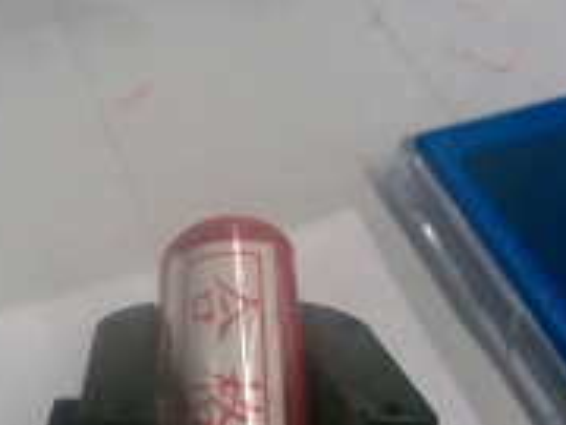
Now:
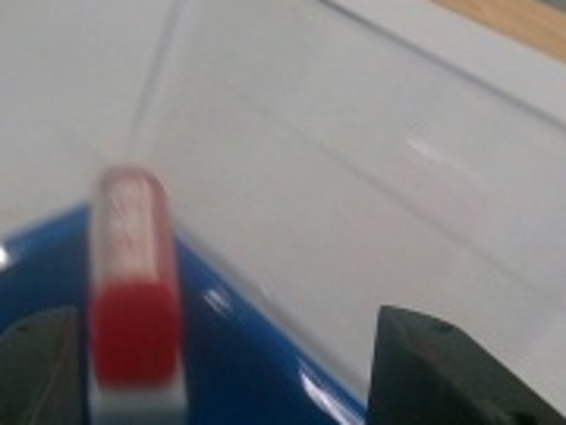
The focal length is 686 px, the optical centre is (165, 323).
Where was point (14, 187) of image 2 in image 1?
[504, 33]
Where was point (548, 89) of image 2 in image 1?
out of view
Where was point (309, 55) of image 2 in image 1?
out of view
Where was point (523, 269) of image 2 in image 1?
out of view
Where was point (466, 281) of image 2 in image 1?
out of view
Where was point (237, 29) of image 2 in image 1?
out of view
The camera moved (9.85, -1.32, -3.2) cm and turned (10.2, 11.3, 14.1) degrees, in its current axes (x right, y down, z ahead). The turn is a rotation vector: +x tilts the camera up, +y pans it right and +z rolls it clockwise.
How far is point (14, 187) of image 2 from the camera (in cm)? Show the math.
In image 1: (504, 33)
Lens distortion: small
With the camera's turn undone = (504, 33) rotated by (-10.2, -11.3, -14.1) degrees = (280, 132)
Shift in x = 280 - 14 = 266 px
Pixels from centre = 280 - 165 = 115 px
Depth = (focal length * move right - pixels from centre * move ahead) / shift = (686 * 9.85 - 115 * (-3.2)) / 266 = (6757.1 - (-368)) / 266 = 7125.1 / 266 = 26.8 cm
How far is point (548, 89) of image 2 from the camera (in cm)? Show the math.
In image 1: out of view, so can't triangulate
Depth by eye ≈ 32.2 cm
